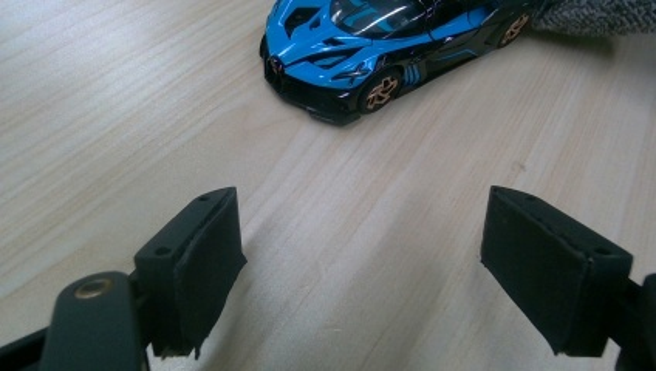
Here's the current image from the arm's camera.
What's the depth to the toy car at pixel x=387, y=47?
0.14 m
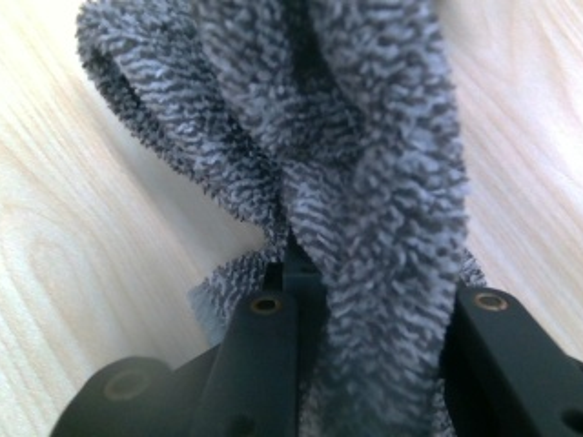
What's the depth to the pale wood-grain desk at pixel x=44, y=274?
0.12 m
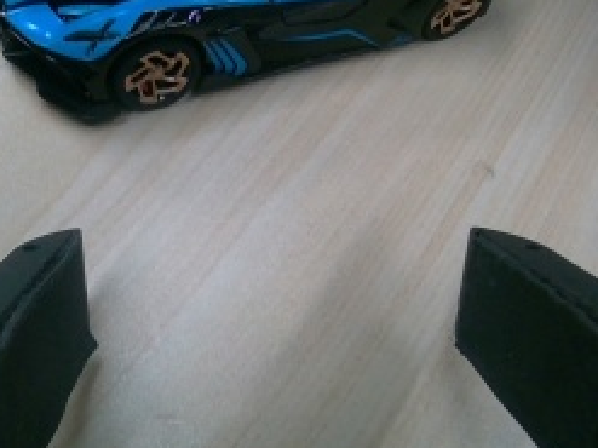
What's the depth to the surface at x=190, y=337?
0.11 m
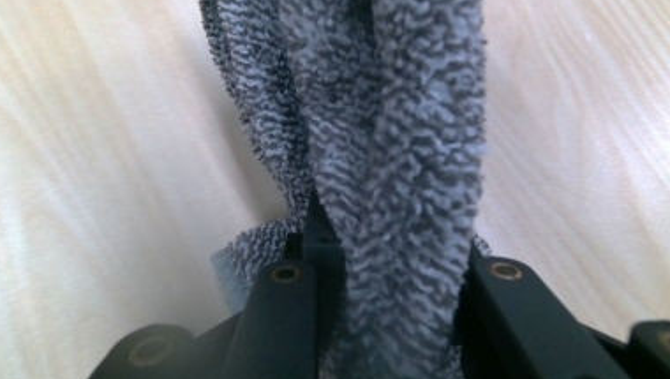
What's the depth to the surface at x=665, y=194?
0.14 m
